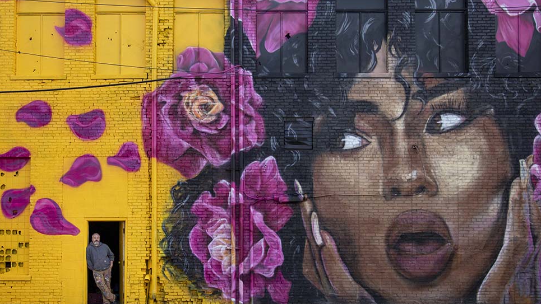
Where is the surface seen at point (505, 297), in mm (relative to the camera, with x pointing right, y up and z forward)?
(4365, -2702, 10436)

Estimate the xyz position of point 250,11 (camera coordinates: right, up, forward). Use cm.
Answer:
(-39, 272, 1087)

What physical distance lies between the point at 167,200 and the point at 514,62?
7.19 metres

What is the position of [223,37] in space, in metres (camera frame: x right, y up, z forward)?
(-0.92, 2.22, 10.93)

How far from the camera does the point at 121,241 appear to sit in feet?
35.9

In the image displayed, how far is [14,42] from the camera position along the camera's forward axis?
11.1 m

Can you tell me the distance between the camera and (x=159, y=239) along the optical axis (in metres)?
10.8

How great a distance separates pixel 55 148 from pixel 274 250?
15.4 ft

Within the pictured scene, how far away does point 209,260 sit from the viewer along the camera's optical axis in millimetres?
10710

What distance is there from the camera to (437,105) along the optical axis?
10.6 meters

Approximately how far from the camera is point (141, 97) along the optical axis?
10860 millimetres

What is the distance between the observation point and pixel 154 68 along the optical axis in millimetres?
10821

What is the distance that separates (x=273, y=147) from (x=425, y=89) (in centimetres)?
308

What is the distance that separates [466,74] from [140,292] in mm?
7470

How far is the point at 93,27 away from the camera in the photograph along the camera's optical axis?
11012 mm

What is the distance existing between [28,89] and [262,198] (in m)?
5.05

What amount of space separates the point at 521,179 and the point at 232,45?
6.00 meters

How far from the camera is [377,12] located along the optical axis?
431 inches
